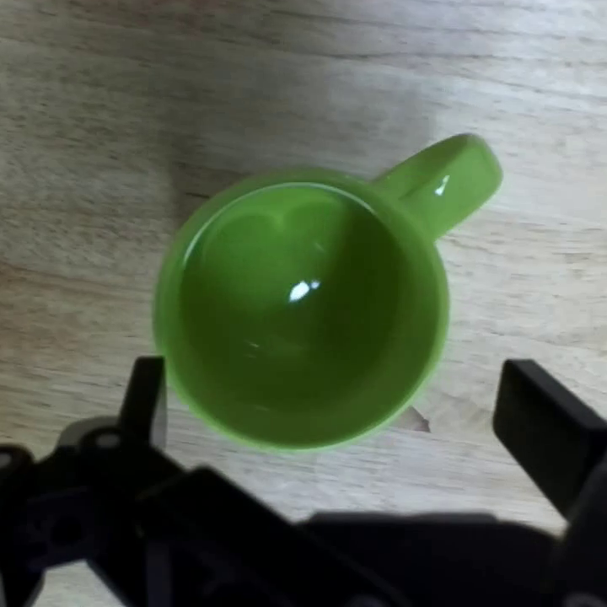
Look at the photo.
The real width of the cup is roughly 85mm.
